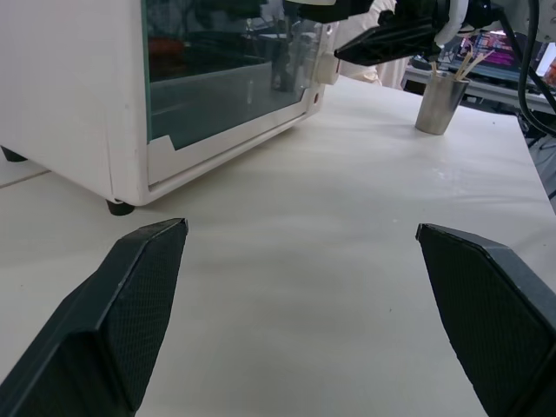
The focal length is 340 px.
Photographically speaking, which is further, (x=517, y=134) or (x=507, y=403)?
(x=517, y=134)

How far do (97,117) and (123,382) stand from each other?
0.19 meters

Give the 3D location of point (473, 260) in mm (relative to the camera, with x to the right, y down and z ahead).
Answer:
(44, 11, 77)

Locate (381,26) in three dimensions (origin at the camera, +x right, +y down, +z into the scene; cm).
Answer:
(9.2, -16.3, 30.1)

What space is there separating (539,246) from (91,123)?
14.67 inches

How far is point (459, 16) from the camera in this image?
27.4 centimetres

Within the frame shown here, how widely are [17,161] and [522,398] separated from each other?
14.57 inches

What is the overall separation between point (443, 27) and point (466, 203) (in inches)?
6.70

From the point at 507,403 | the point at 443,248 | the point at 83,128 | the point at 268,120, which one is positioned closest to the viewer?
the point at 507,403

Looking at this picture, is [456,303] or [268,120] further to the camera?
[268,120]

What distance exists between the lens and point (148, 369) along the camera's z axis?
0.237ft

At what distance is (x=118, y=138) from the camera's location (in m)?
0.21

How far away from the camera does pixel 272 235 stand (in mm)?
264

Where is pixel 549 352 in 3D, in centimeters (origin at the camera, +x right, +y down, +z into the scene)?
(4.6, 2.4, 5.7)

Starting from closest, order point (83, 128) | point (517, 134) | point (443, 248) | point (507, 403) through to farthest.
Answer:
point (507, 403)
point (443, 248)
point (83, 128)
point (517, 134)

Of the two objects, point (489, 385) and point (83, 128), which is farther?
point (83, 128)

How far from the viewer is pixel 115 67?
7.18 inches

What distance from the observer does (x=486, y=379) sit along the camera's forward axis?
2.76 inches

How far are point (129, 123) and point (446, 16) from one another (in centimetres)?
26.0

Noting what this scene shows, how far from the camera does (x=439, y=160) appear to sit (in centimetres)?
43.4

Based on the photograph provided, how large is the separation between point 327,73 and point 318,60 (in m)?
0.02

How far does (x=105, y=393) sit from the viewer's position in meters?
0.06

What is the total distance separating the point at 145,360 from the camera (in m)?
0.07
